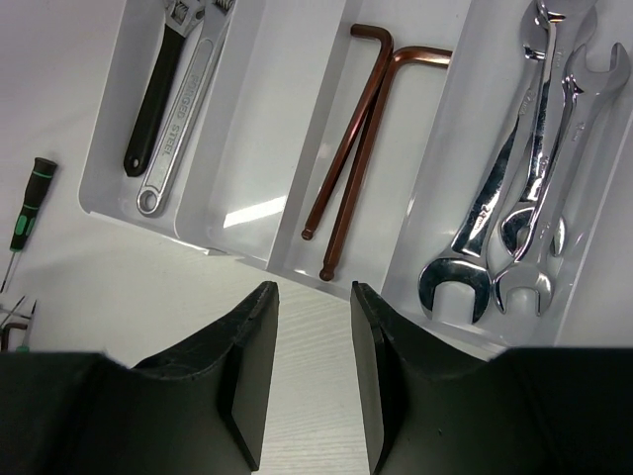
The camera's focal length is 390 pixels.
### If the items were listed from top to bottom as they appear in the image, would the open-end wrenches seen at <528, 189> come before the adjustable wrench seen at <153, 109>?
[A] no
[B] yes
[A]

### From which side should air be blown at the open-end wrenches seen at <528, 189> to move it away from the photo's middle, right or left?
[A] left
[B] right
[A]

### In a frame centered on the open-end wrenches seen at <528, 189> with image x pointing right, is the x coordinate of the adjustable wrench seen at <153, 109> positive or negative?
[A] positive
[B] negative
[B]

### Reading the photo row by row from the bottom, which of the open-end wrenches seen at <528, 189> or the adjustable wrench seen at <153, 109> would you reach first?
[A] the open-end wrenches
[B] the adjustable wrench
[A]

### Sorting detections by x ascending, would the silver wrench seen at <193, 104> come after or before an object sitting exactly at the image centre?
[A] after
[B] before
[B]

